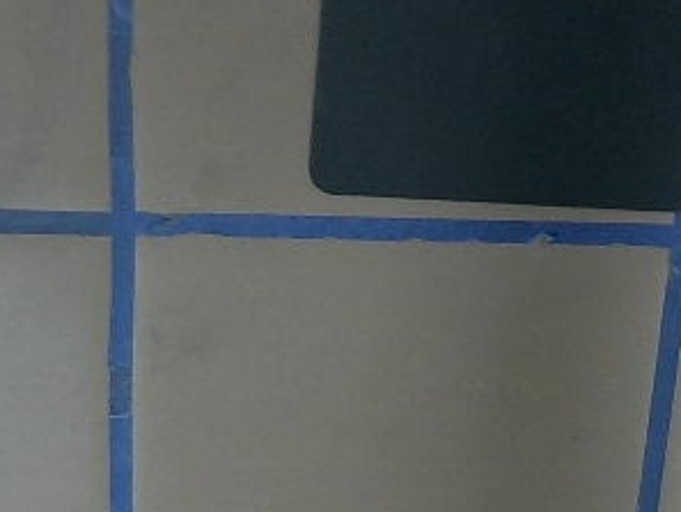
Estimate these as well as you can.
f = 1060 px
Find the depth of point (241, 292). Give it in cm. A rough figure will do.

45 centimeters.

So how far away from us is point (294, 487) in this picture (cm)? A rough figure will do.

47 centimeters.

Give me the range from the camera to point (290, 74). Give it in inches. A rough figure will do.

17 inches.

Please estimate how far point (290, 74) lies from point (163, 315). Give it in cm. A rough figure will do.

11 centimeters.

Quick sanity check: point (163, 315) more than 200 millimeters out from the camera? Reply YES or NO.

YES.

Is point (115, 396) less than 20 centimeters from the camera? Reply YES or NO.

NO.

